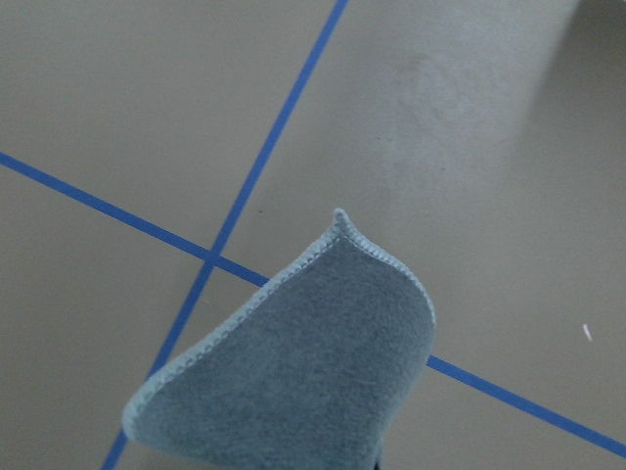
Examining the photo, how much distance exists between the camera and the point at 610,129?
42.6 cm

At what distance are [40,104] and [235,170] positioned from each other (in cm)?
20.0

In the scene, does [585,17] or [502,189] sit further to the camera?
[585,17]

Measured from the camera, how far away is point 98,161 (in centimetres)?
42.3

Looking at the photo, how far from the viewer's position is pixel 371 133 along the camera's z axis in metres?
0.426

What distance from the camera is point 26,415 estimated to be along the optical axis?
388 mm

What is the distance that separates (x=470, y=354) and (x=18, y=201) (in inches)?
17.04

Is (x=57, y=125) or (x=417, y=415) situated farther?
(x=57, y=125)

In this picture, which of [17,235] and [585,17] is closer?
[17,235]

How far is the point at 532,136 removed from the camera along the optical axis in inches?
16.74

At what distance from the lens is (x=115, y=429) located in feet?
1.265

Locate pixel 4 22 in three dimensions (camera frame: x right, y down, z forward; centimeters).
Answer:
(-30.7, -21.0, 44.5)

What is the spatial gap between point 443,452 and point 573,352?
14.3 cm

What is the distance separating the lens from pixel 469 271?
0.405m

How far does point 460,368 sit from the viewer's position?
0.392 m

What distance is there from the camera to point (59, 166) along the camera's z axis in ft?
1.386

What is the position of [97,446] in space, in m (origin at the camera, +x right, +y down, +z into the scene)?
(-0.185, 0.181, 0.384)

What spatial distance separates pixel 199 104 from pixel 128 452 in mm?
316

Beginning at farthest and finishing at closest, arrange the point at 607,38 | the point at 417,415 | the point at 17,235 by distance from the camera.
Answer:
the point at 607,38
the point at 17,235
the point at 417,415

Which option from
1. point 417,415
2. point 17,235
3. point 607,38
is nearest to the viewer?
point 417,415

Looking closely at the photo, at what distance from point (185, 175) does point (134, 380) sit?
0.187 metres

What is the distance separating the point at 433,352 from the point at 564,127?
0.804 ft

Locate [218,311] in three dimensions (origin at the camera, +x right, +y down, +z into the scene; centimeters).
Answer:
(-8.5, 6.9, 40.1)
